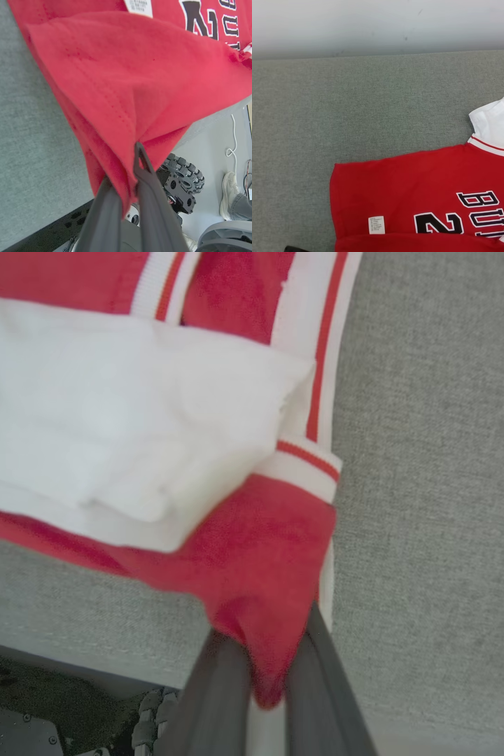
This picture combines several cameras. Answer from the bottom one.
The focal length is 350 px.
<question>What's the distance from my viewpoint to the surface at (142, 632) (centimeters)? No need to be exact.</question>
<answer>About 12 centimeters</answer>
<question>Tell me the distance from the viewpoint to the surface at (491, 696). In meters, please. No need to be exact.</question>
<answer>About 0.12 meters</answer>
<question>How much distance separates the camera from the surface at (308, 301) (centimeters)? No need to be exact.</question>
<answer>About 10 centimeters</answer>
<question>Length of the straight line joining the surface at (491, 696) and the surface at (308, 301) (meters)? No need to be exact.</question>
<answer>About 0.15 meters</answer>
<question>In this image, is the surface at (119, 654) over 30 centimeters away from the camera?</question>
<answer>No</answer>
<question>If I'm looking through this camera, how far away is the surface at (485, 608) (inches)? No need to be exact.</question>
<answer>About 5 inches</answer>
